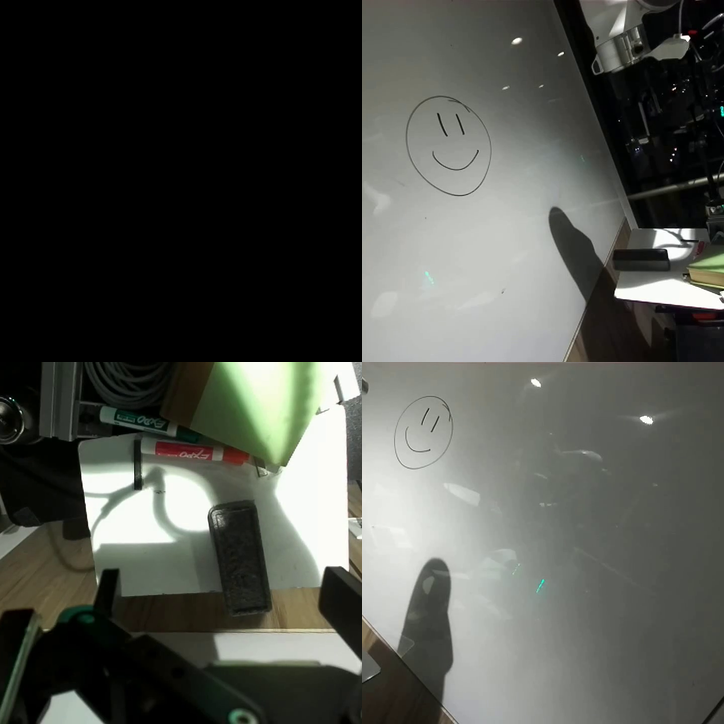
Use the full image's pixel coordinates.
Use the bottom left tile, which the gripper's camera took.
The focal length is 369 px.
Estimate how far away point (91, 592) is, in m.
0.845
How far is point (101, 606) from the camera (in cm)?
12.5
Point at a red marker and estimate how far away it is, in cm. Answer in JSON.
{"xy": [187, 451], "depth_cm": 42.1}
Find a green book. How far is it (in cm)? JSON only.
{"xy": [242, 417], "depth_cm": 37.8}
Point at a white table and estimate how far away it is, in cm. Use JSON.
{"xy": [157, 568], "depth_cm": 46.5}
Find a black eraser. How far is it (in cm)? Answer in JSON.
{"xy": [239, 558], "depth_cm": 42.6}
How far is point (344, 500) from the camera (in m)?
0.396
